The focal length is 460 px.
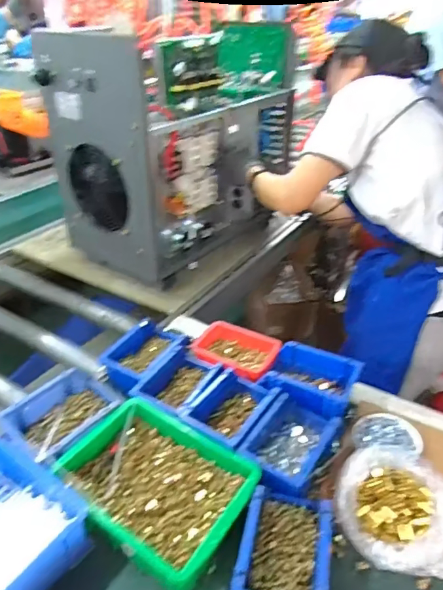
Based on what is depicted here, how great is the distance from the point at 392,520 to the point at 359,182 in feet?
2.121

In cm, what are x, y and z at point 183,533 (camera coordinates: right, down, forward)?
(-5.0, 31.1, 59.5)

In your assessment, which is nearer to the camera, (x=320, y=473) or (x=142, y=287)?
(x=320, y=473)

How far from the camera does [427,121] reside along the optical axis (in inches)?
36.01

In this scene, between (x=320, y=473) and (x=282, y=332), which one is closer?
(x=320, y=473)

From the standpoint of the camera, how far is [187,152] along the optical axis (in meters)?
1.098

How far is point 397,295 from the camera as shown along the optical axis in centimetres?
94.9

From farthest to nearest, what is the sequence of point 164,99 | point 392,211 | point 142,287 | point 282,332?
point 282,332 > point 142,287 > point 164,99 > point 392,211

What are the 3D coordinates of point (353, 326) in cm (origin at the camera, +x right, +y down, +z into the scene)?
(31.1, 7.3, 108.4)

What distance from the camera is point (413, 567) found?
0.561 meters

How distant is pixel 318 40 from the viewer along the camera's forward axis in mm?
2091

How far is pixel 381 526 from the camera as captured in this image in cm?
61.2

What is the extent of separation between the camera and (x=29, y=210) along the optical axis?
1.780 m

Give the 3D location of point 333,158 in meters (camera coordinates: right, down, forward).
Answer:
(0.234, -0.285, 0.966)

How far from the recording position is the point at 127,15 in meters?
1.290

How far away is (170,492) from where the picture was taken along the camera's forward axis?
65.5cm

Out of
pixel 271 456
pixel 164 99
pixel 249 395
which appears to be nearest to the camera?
pixel 271 456

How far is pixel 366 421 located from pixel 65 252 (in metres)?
0.999

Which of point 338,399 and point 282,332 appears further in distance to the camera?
point 282,332

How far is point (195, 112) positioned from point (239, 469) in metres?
0.758

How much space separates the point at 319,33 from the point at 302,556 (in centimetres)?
225.1

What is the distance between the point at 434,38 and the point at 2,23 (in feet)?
5.627

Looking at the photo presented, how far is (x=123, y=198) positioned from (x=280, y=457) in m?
0.655
